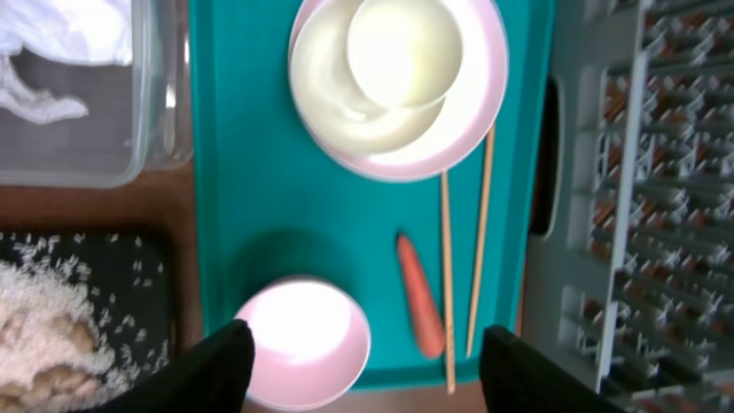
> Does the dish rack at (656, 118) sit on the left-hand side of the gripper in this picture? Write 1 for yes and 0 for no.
0
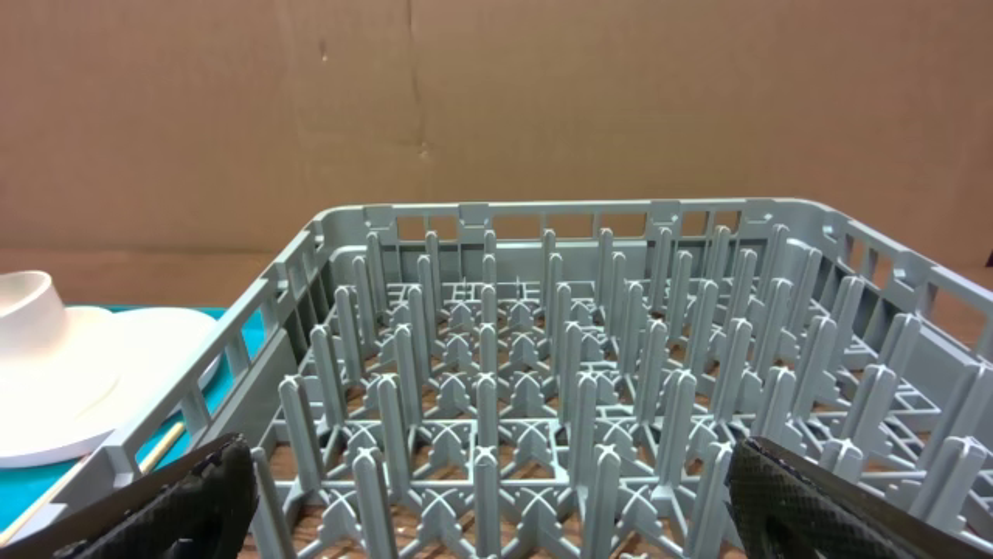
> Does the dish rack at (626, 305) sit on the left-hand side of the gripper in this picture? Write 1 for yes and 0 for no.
0
